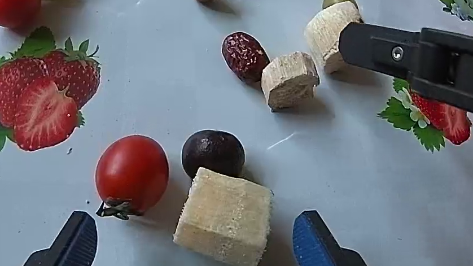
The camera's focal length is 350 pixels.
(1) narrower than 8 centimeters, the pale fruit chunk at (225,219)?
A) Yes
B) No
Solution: A
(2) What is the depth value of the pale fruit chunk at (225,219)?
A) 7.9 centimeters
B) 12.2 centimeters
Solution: B
